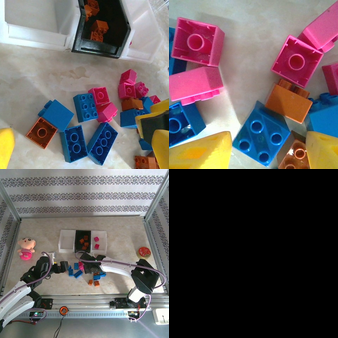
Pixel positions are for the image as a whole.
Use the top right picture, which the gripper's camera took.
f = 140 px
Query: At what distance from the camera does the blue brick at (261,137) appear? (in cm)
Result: ~9.7 cm
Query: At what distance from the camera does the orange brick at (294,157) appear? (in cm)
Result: ~12.2 cm
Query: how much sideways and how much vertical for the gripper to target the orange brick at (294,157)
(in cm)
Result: 2.3 cm to the right, 3.7 cm down
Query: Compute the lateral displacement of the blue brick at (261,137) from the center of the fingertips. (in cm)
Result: 0.5 cm to the left
